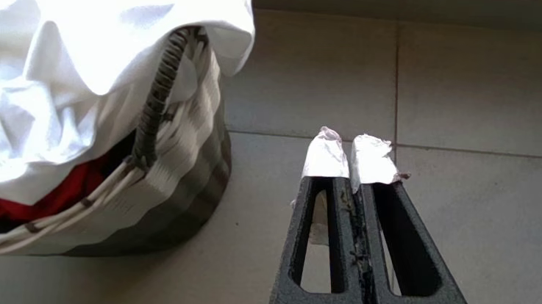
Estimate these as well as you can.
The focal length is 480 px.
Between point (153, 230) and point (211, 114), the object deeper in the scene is point (153, 230).
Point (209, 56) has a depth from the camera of 41 cm.
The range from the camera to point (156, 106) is 32 cm.
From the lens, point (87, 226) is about 39 cm away.
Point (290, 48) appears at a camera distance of 79 cm.
